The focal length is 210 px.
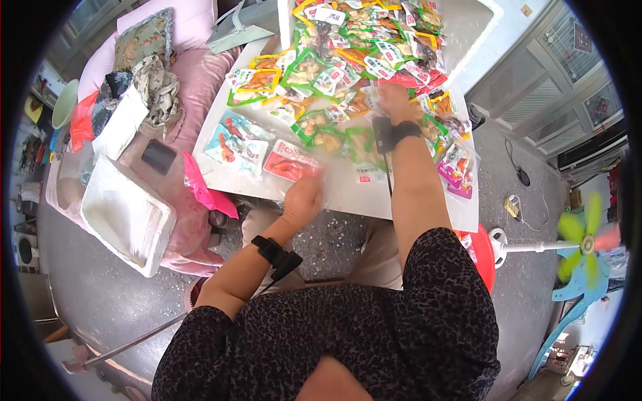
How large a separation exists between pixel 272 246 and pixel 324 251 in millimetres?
544

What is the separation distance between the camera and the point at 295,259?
0.397 meters

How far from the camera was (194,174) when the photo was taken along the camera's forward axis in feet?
1.389

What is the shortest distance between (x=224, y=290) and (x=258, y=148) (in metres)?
0.298

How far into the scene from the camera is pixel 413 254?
0.737 ft

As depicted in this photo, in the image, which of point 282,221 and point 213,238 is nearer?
point 282,221

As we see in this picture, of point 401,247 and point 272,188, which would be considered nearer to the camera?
point 401,247

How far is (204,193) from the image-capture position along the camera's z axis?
0.421 metres

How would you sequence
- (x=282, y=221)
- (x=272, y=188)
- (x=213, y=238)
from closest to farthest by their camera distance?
(x=282, y=221) < (x=272, y=188) < (x=213, y=238)

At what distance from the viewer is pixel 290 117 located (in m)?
0.453

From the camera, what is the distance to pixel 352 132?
1.499 ft

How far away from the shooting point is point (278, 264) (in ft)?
1.241

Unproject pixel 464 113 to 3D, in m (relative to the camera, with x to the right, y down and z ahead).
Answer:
(0.469, -0.288, 0.511)

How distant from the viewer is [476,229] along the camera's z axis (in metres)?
0.456

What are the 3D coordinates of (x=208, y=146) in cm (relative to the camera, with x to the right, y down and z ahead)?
(-28.4, -13.6, 43.9)

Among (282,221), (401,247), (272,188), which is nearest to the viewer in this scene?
(401,247)

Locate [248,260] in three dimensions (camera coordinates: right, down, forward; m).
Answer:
(-0.122, 0.098, 0.314)

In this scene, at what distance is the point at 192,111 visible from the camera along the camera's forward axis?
49.9 centimetres

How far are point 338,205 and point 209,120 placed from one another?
40.4 cm

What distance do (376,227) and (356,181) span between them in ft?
0.600

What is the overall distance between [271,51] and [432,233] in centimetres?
63.7

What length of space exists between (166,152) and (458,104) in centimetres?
94.5

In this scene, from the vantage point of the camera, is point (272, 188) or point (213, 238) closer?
point (272, 188)
